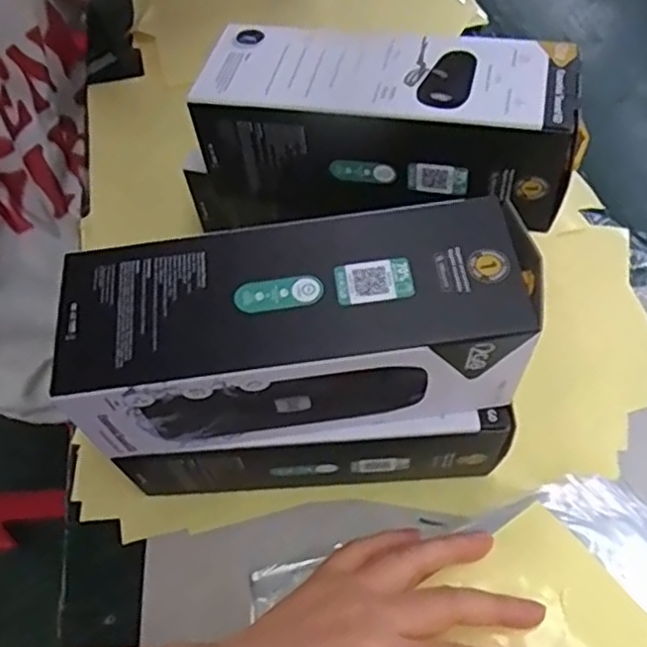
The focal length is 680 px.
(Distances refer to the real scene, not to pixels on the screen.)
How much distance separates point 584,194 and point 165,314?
344mm

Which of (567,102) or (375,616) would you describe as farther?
(567,102)

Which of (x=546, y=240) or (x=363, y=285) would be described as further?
(x=546, y=240)

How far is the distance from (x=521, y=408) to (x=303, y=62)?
0.781 feet

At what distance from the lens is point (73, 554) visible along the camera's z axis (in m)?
0.389

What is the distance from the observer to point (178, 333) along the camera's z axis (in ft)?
0.945

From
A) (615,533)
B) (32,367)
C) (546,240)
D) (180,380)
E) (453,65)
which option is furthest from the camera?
(32,367)

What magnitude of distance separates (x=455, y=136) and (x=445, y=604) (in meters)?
0.225

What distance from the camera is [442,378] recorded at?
304mm

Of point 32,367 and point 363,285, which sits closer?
point 363,285

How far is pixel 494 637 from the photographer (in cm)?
29.5

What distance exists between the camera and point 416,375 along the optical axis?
0.297 metres

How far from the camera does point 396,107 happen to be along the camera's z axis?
0.350 metres

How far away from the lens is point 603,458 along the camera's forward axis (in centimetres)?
39.7

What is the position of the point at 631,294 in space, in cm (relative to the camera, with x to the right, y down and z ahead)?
(20.5, -1.9, 45.1)

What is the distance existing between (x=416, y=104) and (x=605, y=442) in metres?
0.225

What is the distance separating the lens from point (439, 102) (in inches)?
13.72

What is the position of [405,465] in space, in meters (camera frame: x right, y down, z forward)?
(0.044, 0.077, 0.368)

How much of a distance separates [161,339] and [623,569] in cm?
23.6

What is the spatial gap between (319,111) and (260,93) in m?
0.034

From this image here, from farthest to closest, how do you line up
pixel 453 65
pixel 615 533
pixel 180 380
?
pixel 453 65 → pixel 615 533 → pixel 180 380

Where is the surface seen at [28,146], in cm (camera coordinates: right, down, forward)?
(-26.5, -15.8, 60.9)

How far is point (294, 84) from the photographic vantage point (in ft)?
1.199
